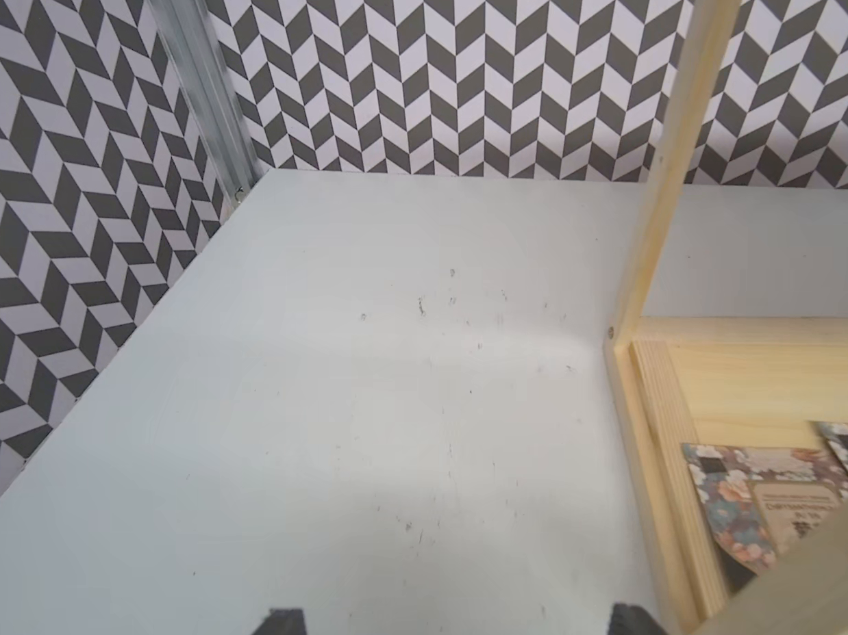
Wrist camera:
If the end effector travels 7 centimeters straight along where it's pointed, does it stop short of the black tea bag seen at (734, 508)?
Yes.

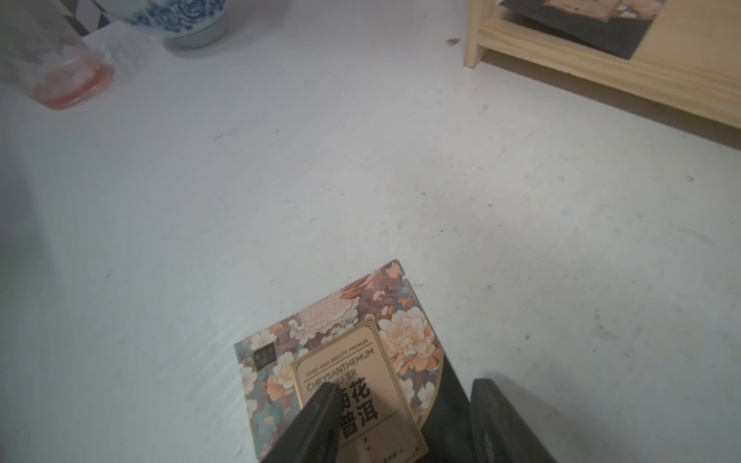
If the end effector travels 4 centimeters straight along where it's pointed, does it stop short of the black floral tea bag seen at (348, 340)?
No.

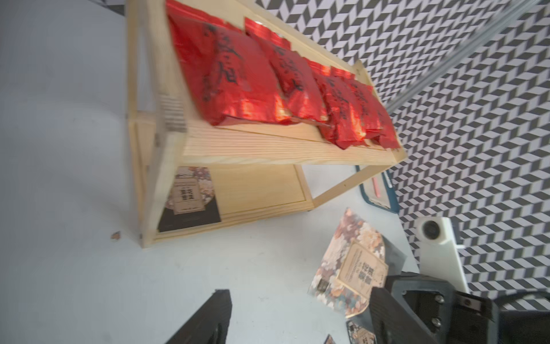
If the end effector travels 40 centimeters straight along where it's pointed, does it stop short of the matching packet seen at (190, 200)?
No.

